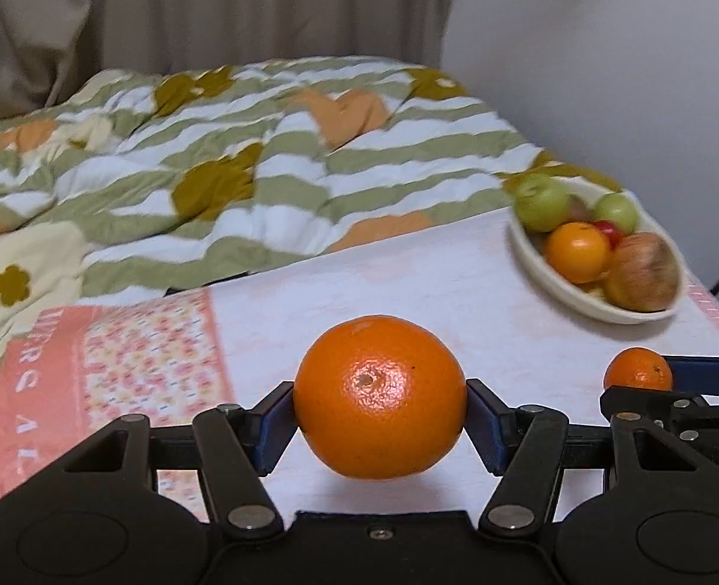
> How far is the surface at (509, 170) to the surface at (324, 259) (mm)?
About 589 mm
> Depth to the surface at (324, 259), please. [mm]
About 385 mm
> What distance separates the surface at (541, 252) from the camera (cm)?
About 38.4 cm
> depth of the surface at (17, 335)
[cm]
About 48.7 cm
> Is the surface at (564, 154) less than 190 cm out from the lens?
Yes
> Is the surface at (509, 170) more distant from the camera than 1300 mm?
No
